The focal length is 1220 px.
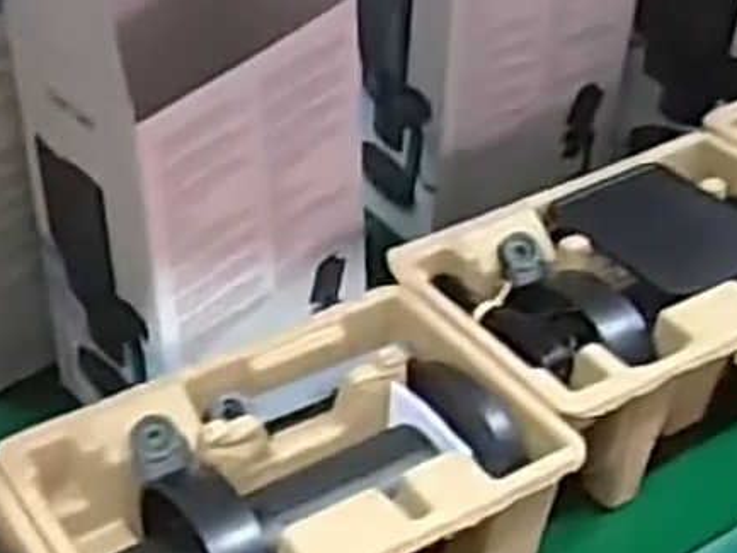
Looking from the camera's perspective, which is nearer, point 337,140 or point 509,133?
point 337,140

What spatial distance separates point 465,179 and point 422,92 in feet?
0.224

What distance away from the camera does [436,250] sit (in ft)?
2.140

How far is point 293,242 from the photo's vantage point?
2.114ft

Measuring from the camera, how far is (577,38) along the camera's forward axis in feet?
2.696

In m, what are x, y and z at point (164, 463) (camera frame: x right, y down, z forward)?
(-0.094, 0.086, 0.551)

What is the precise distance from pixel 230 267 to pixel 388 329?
88 mm

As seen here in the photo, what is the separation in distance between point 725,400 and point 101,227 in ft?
1.205

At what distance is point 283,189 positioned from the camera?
62.4 cm

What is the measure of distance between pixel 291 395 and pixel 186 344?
62 millimetres

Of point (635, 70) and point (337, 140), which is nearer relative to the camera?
point (337, 140)

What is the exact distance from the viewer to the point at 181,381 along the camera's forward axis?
1.888 ft

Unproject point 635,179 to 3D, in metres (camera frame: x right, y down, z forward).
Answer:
(0.148, -0.053, 0.725)

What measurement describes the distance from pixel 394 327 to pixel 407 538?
0.158m

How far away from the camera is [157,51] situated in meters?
0.663

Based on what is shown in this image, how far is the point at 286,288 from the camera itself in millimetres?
650

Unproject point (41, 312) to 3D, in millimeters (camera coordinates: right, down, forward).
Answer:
(-189, 20, 692)

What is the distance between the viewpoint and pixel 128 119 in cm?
52.7

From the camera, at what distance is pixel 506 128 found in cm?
81.1

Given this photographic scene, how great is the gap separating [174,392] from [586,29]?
0.396 metres
